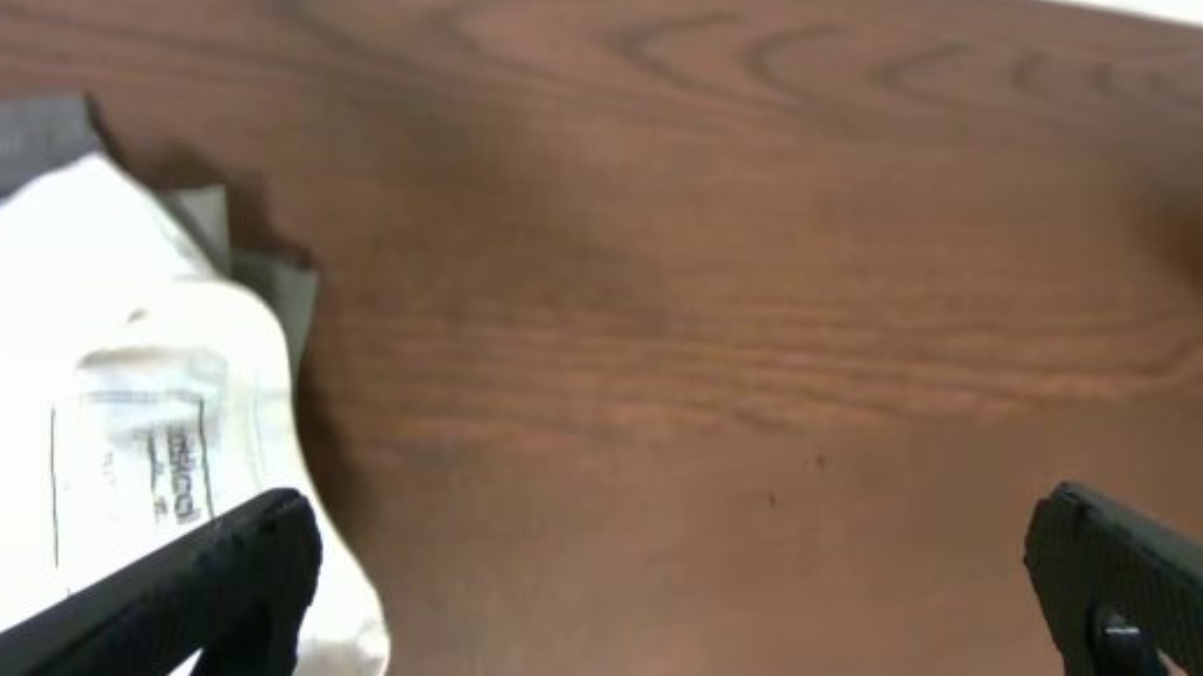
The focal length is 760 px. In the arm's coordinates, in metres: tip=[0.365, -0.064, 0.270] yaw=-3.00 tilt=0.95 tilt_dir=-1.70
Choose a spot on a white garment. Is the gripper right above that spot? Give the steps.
White garment: pixel (110, 412)
Spot straight below the gripper: (450, 585)
Offset right in the picture ≈ -0.118 m
Offset up in the picture ≈ 0.044 m
Picture right, in the arm's axes = (cos(yaw), sin(yaw)) = (cos(-3.00), sin(-3.00)) = (-0.990, -0.141)
Picture up, in the arm's axes = (-sin(yaw), cos(yaw)) = (0.141, -0.990)
Move = offset right * picture right + offset up * picture up = -0.118 * (-0.990, -0.141) + 0.044 * (0.141, -0.990) = (0.123, -0.027) m
Target = tip + move = (0.365, -0.064) + (0.123, -0.027) = (0.488, -0.091) m
Length of the move = sqrt(0.123^2 + (-0.027)^2) = 0.126 m
Lined up (within 0.02 m)? 0.126 >= 0.02, so no
